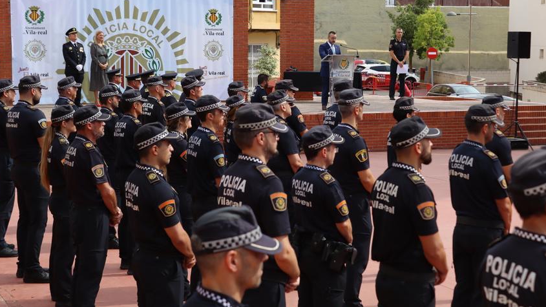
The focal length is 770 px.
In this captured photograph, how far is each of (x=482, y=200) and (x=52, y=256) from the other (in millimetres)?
4463

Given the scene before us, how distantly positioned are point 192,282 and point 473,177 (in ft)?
9.77

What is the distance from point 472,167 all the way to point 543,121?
16.6 meters

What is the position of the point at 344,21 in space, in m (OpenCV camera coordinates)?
(5.08, -9.33, 54.77)

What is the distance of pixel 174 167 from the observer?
866cm

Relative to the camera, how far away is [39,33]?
19856 millimetres

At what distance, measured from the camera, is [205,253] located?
11.0 ft

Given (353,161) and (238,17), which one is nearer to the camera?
(353,161)

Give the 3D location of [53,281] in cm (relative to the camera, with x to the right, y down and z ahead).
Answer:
(-230, 134, 811)

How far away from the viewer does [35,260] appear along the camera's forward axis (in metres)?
8.97

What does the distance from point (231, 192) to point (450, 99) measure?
22168mm

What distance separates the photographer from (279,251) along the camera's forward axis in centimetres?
346

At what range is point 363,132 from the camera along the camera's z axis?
64.0ft

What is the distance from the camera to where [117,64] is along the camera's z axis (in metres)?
20.7

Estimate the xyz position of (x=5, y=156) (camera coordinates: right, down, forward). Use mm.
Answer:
(-3524, 43, 10203)

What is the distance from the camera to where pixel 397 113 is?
29.5ft

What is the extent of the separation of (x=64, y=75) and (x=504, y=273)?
1775cm

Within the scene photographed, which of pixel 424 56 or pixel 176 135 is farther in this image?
pixel 424 56

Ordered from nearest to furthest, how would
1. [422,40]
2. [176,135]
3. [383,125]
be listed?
1. [176,135]
2. [383,125]
3. [422,40]

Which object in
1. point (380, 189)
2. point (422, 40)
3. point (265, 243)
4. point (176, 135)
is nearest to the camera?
point (265, 243)

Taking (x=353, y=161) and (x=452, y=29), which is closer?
(x=353, y=161)

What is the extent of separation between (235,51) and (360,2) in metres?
35.2

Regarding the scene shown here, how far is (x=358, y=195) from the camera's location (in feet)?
25.6
